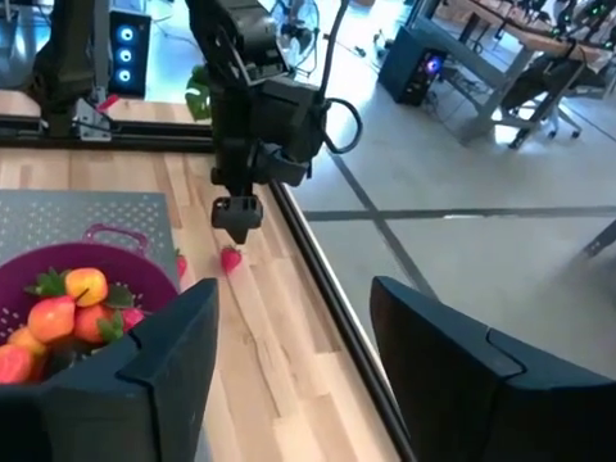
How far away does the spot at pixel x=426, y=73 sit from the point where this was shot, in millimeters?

The spot at pixel x=426, y=73 sits about 3663 mm away.

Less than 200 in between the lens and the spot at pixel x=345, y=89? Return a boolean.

true

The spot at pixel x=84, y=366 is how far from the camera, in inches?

I'd estimate 2.3 in.

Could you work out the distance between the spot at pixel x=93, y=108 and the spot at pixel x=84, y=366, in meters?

0.783 m or so.

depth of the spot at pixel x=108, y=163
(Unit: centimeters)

I'd say 70.3 cm.

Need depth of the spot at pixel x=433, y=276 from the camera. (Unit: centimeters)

Approximately 221.7 cm.

